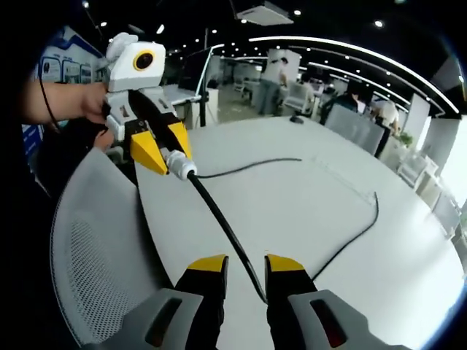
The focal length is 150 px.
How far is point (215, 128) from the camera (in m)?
0.681
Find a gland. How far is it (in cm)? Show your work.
Pixel: (179, 166)
Opposite edges: (172, 173), (187, 157)
Size in the image = √((187 − 172)² + (173 − 157)²) = 22 px
Real size ≈ 1.9 cm
Depth = focal length × real size / size in the image = 150 × 1.9 / 22 = 13.0 cm
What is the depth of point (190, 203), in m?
0.335
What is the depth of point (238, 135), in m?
0.643
